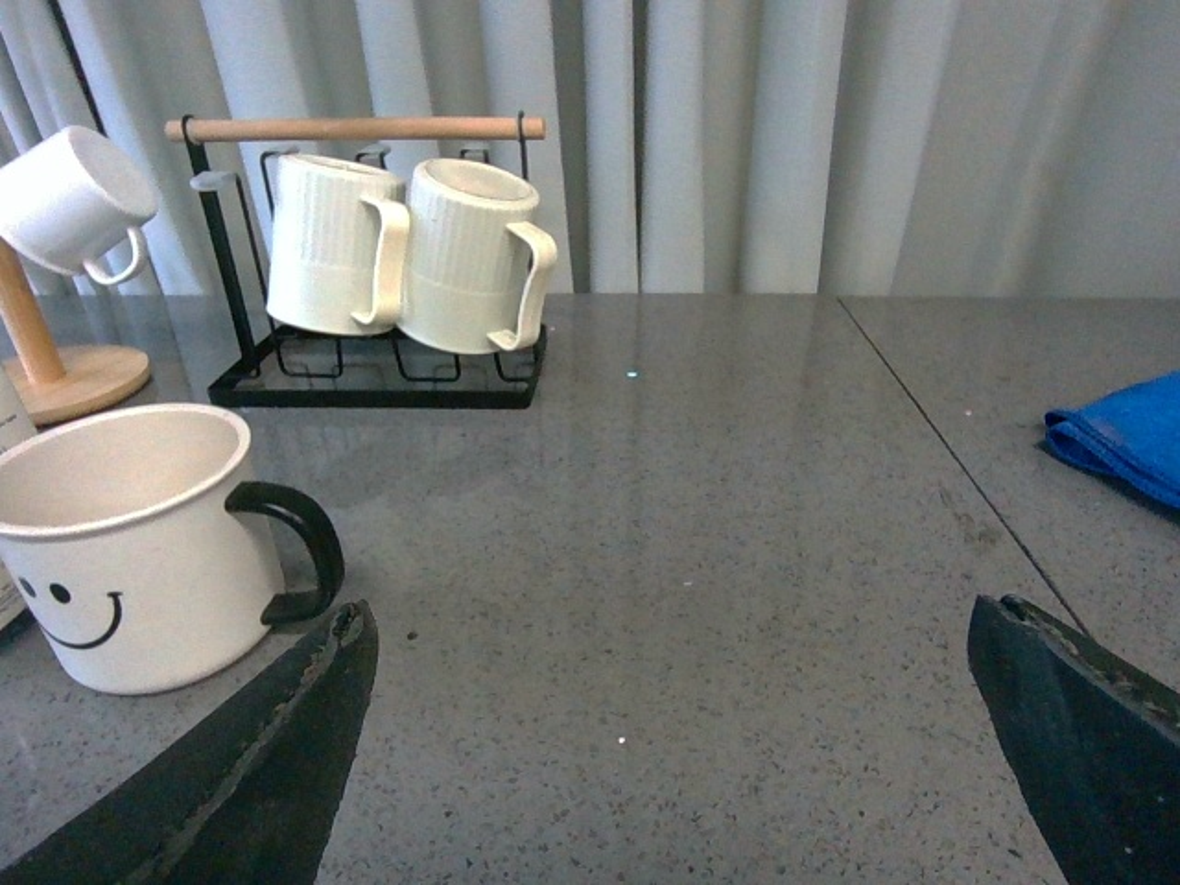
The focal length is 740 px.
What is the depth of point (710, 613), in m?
0.326
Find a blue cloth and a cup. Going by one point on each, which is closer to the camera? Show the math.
Blue cloth: pixel (1123, 432), depth ≈ 41.0 cm
Cup: pixel (131, 542), depth ≈ 24.8 cm
Depths: 24.8 < 41.0
Answer: cup
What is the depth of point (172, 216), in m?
0.706
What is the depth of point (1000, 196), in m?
0.692
